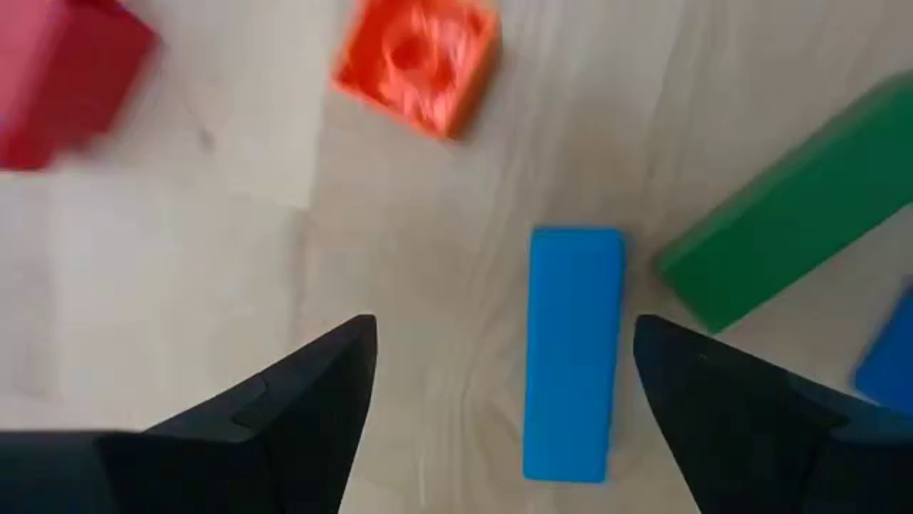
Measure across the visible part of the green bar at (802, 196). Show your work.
True span ~ 2.7 cm
Opposite edges: (777, 162), (842, 249)
Span in the image = sqrt((842 - 777)**2 + (249 - 162)**2) = 109 px
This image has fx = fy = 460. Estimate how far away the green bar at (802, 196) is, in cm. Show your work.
Distance = focal length * true span / span in the image = 460 * 2.7 / 109 = 11.4 cm
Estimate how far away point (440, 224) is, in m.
0.14
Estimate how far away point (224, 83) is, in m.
0.14
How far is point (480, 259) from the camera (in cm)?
14.2
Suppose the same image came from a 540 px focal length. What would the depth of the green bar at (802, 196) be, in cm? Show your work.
Distance = focal length * true span / span in the image = 540 * 2.7 / 109 = 13.4 cm
